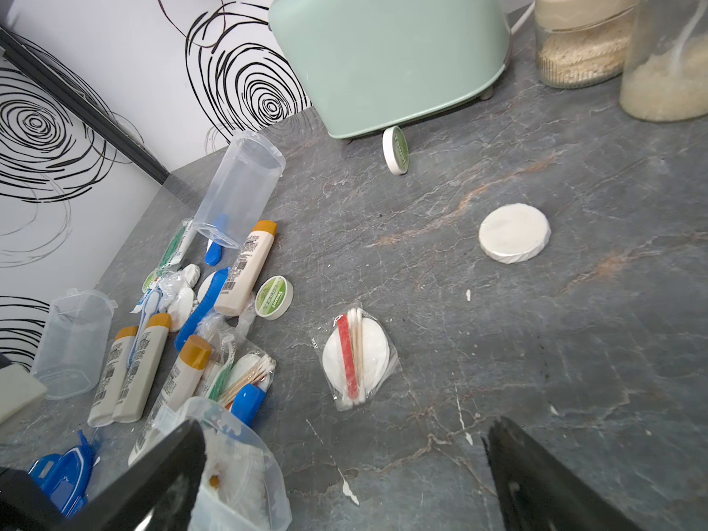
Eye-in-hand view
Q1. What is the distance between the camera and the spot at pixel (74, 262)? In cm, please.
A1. 65.9 centimeters

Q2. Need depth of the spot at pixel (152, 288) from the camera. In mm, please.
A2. 438 millimeters

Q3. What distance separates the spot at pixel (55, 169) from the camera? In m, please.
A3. 0.648 meters

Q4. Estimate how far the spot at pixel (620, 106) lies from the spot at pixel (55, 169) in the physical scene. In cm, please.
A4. 97.7 centimeters

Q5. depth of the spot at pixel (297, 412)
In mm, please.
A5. 242 millimeters

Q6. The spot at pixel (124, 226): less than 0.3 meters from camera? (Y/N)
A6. N

